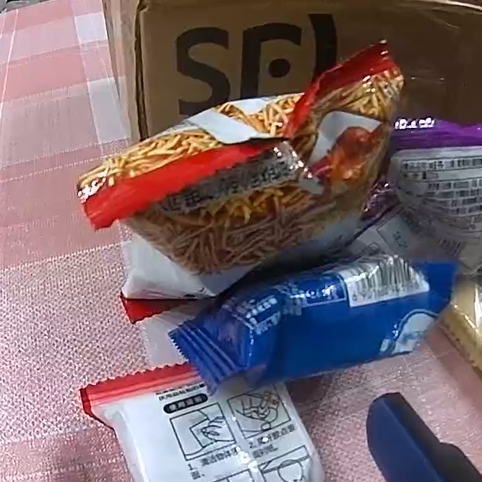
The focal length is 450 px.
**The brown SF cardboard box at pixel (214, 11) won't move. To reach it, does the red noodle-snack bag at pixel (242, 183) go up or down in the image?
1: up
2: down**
1

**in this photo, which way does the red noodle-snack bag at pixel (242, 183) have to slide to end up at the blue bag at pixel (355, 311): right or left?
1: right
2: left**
1

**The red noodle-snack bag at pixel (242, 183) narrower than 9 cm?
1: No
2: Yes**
2

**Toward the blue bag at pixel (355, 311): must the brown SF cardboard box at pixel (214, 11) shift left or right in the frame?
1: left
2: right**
2

